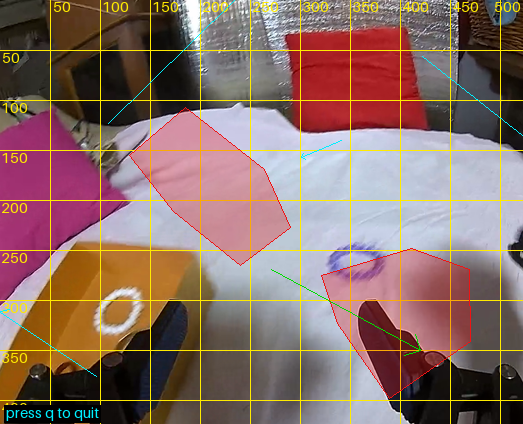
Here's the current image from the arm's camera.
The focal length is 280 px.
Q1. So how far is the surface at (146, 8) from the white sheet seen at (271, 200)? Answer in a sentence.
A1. The vector from the surface at (146, 8) to the white sheet seen at (271, 200) has a length of 882 mm.

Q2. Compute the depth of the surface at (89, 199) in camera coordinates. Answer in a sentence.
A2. The distance from the camera to the surface at (89, 199) is 484 mm.

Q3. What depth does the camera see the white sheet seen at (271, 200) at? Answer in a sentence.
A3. In camera coordinates, the white sheet seen at (271, 200) has a depth of 422 mm.

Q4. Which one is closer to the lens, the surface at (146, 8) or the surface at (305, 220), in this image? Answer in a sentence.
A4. Between the surface at (146, 8) and the surface at (305, 220), the lens is nearest to the surface at (305, 220).

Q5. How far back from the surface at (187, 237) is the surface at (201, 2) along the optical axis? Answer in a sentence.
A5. The extra depth of the surface at (201, 2) over the surface at (187, 237) is 394 mm.

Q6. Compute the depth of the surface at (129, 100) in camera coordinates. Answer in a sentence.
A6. The camera is separated from the surface at (129, 100) by 847 mm.

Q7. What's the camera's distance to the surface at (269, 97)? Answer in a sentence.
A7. The surface at (269, 97) appears at a camera distance of 975 mm.

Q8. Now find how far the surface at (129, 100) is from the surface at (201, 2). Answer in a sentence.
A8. The straight-line distance between the surface at (201, 2) and the surface at (129, 100) is 446 mm.

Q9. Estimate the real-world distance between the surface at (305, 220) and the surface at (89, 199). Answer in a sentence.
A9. The surface at (305, 220) and the surface at (89, 199) are 423 mm apart.

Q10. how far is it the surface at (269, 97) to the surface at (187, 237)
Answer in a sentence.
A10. A straight line from the surface at (269, 97) to the surface at (187, 237) would be 764 mm long.

